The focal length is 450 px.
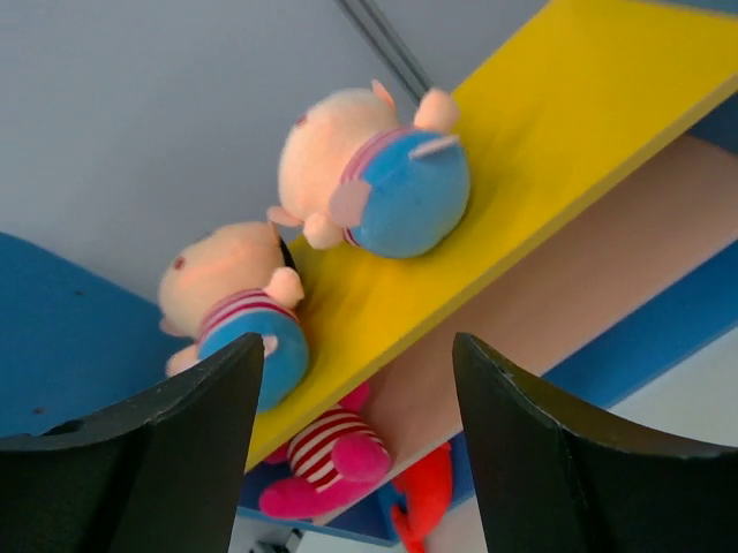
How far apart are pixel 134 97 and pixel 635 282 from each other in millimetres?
526

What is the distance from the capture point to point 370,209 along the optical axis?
276 millimetres

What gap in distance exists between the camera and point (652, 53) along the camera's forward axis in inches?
11.27

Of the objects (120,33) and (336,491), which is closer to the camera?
(336,491)

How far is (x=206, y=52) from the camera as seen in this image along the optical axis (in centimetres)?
52.3

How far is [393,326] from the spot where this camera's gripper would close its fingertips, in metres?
0.164

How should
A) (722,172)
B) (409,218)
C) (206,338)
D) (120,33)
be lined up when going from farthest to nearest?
(120,33), (722,172), (206,338), (409,218)

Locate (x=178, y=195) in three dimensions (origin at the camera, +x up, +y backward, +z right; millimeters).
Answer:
(101, -533, -226)

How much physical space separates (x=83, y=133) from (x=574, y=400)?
0.535 m

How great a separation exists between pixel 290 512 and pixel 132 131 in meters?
0.423

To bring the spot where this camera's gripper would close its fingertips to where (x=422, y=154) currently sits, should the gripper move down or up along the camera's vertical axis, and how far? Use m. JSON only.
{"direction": "up", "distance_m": 0.095}

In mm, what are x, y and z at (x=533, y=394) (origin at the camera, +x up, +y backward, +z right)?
(-24, -93, 34)

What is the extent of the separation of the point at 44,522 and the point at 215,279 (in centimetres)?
30.2

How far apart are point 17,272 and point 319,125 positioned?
27.2 centimetres

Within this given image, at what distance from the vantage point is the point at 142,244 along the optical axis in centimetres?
51.8

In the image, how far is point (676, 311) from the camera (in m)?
0.449

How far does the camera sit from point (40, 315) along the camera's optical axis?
352 millimetres

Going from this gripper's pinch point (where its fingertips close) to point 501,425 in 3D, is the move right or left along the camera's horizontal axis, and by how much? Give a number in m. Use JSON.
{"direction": "right", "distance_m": 0.033}

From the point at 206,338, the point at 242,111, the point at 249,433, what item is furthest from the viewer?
the point at 242,111

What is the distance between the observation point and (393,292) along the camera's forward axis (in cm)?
32.8

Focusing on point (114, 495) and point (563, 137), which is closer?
point (114, 495)

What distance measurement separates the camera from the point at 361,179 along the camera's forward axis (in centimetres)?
27.9

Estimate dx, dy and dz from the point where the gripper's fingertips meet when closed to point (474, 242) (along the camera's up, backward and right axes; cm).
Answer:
(4.5, -15.3, 7.4)

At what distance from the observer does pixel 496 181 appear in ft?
1.044

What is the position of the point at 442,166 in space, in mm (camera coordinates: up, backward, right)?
(70, -278, 45)

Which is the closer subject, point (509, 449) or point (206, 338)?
point (509, 449)

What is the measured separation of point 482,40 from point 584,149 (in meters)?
0.409
